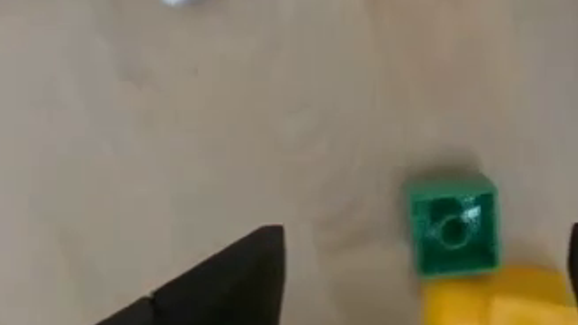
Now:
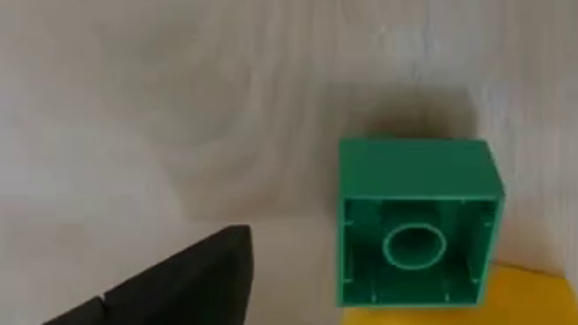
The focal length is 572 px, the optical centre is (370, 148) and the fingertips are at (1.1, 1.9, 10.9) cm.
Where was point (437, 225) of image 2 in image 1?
[463, 215]
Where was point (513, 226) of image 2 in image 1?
[518, 237]
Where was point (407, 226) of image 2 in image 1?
[448, 219]
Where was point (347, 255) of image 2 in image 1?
[420, 257]
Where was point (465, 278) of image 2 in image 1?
[486, 248]
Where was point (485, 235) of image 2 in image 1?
[492, 219]
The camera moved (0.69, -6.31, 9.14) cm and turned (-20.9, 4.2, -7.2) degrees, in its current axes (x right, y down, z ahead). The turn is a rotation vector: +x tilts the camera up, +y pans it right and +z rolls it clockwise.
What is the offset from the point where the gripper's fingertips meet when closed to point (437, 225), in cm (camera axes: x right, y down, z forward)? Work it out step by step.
In image 1: (463, 215)
Lens distortion: small
With the camera's turn undone = (463, 215) rotated by (20.9, -4.2, 7.2) degrees = (426, 13)
Parallax in y = 13 − 225 = -212 px
Pixels from centre = 13 − 148 = -135 px
Depth = (focal length × move down − pixels from centre × move ahead) ÷ parallax = (572 × (-6.31) − (-135) × 9.14) ÷ (-212) = (-3609.32 − (-1233.9)) ÷ (-212) = -2375.42 ÷ (-212) = 11.2 cm
Right of the camera = (x − centre x) × depth ÷ focal length = (437 − 370) × 11.2 ÷ 572 = 1.3 cm
Down from the camera = (y − centre y) × depth ÷ focal length = (225 − 148) × 11.2 ÷ 572 = 1.5 cm
Offset = (right, down, depth) − fingertips = (1.3, 1.5, 11.2) − (1.1, 1.9, 10.9) = (0.2, -0.4, 0.3) cm
Is that point where the fingertips would close? yes
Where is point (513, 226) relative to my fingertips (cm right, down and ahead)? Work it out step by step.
In image 1: (518, 237)
Lens distortion: small
With the camera's turn undone = (518, 237) rotated by (20.9, -4.2, 7.2) degrees = (475, 42)
Parallax in y = 42 − 226 = -184 px
Pixels from centre = 42 − 148 = -106 px
Depth = (focal length × move down − pixels from centre × move ahead) ÷ parallax = (572 × (-6.31) − (-106) × 9.14) ÷ (-184) = (-3609.32 − (-968.84)) ÷ (-184) = -2640.48 ÷ (-184) = 14.4 cm
Right of the camera = (x − centre x) × depth ÷ focal length = (513 − 370) × 14.4 ÷ 572 = 3.6 cm
Down from the camera = (y − centre y) × depth ÷ focal length = (226 − 148) × 14.4 ÷ 572 = 2.0 cm
Offset = (right, down, depth) − fingertips = (3.6, 2.0, 14.4) − (1.1, 1.9, 10.9) = (2.5, 0.1, 3.5) cm
Is that point where the fingertips would close? no
